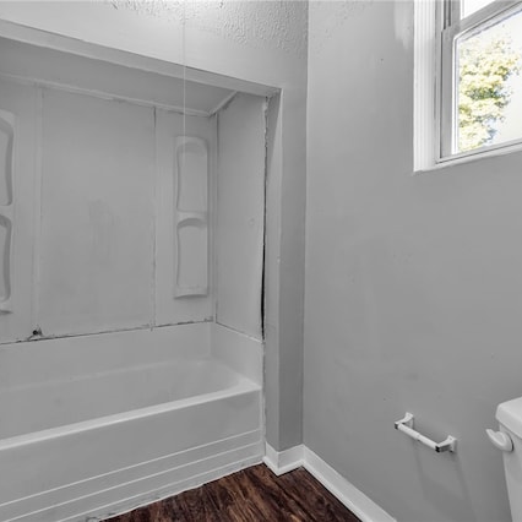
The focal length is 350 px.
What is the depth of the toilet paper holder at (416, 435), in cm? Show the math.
Edges: (399, 419), (455, 450)
Actual span ~ 21.5 cm
Apparent span = sqrt((455 - 399)**2 + (450 - 419)**2) = 64 px
Distance = focal length * actual span / apparent span = 350 * 21.5 / 64 = 117.6 cm
